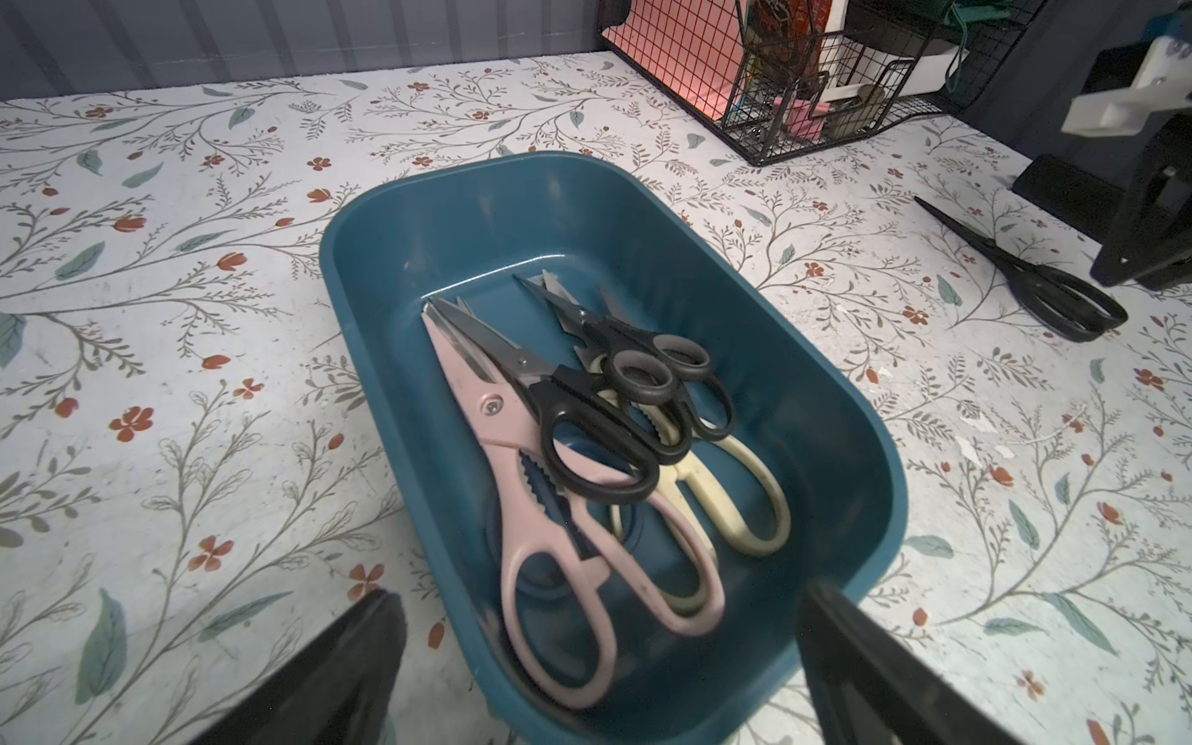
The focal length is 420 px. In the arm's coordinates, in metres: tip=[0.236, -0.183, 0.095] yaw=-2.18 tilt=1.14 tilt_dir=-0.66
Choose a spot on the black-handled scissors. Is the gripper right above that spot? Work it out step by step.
Black-handled scissors: at (1070, 306)
Where the gripper would land: (575, 655)
Error right in the picture ≈ 0.366 m
Error up in the picture ≈ 0.208 m
Picture right, in the arm's axes = (cos(yaw), sin(yaw)) = (cos(-2.18), sin(-2.18)) = (-0.572, -0.820)
Picture up, in the arm's axes = (-sin(yaw), cos(yaw)) = (0.820, -0.572)
Move = error right × picture right + error up × picture up = 0.366 × (-0.572, -0.820) + 0.208 × (0.820, -0.572) = (-0.039, -0.419) m
New position = tip + move = (0.236, -0.183) + (-0.039, -0.419) = (0.197, -0.602) m
Length of the move = √((-0.039)² + (-0.419)²) = 0.421 m
Lined up (within 0.02 m)? 0.421 ≥ 0.02, so no
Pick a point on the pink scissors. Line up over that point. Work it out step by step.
Pink scissors: at (503, 423)
Where the gripper would land: (575, 655)
Error right in the picture ≈ -0.037 m
Error up in the picture ≈ 0.083 m
Picture right, in the arm's axes = (cos(yaw), sin(yaw)) = (cos(-2.18), sin(-2.18)) = (-0.572, -0.820)
Picture up, in the arm's axes = (-sin(yaw), cos(yaw)) = (0.820, -0.572)
Move = error right × picture right + error up × picture up = -0.037 × (-0.572, -0.820) + 0.083 × (0.820, -0.572) = (0.089, -0.017) m
New position = tip + move = (0.236, -0.183) + (0.089, -0.017) = (0.325, -0.200) m
Length of the move = √(0.089² + (-0.017)²) = 0.091 m
Already lined up (within 0.02 m)? 0.091 ≥ 0.02, so no
